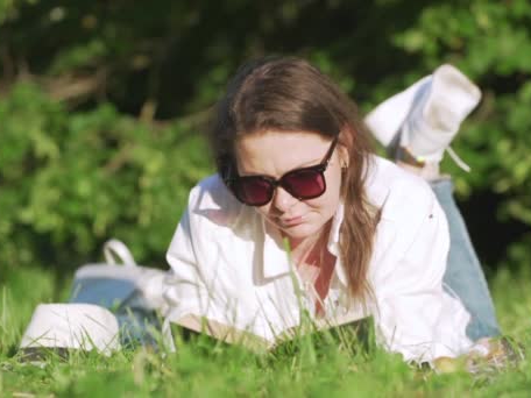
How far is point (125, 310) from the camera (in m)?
3.64
